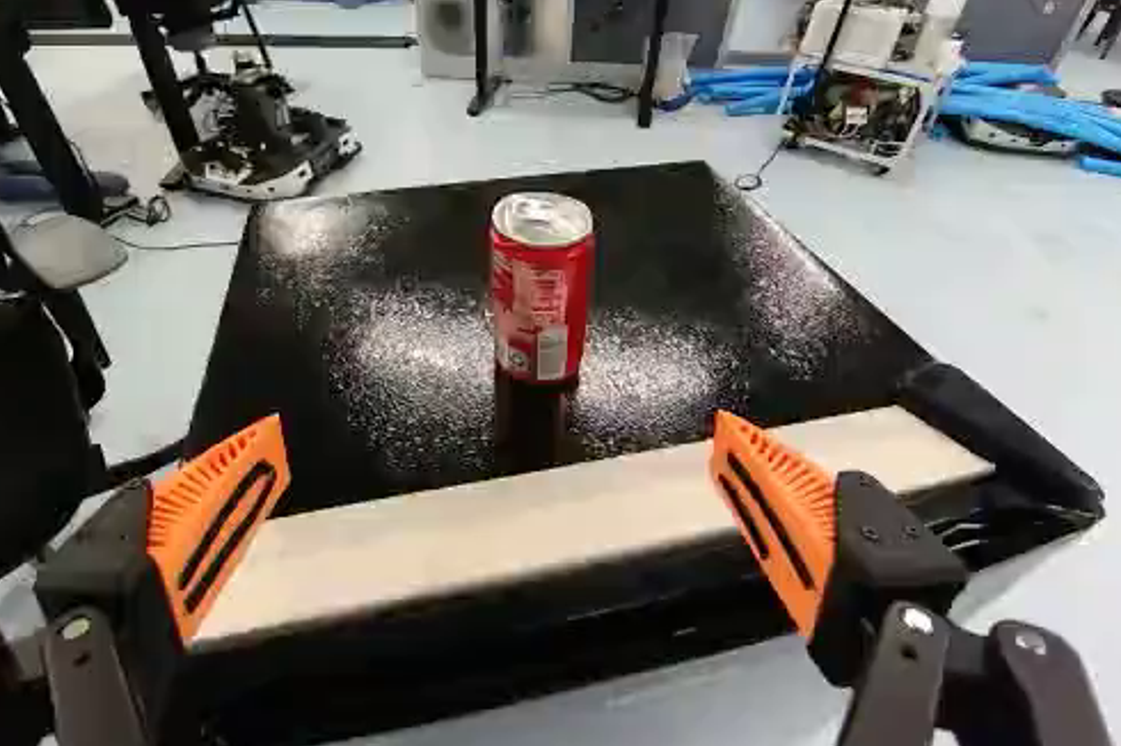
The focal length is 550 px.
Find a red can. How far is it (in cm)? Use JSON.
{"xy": [538, 229], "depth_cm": 29.0}
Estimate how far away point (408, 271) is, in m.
0.43
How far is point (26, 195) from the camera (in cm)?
217.6
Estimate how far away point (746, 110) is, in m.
2.92
